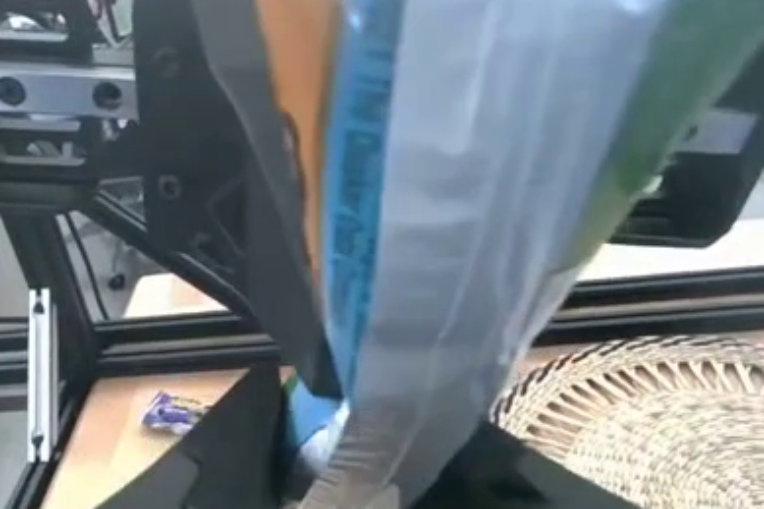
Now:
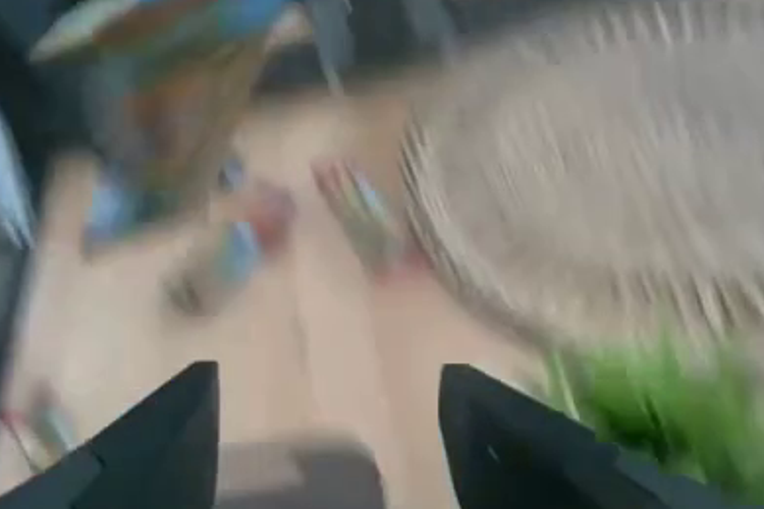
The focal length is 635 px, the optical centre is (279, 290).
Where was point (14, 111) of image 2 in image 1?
[64, 323]
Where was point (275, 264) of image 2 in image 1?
out of view
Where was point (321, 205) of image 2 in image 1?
hidden
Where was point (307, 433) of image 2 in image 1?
out of view
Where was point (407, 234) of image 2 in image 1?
out of view
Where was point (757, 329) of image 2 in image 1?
out of view
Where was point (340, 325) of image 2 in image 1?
out of view
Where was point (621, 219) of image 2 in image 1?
out of view
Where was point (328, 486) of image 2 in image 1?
out of view
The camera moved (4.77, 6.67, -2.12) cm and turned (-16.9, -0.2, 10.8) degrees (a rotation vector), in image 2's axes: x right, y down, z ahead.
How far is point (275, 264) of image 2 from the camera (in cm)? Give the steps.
Same point in image 1: out of view, so can't triangulate
Depth ~ 48.0 cm
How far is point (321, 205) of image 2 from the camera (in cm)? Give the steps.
Same point in image 1: hidden, so can't triangulate
Depth ~ 50.7 cm
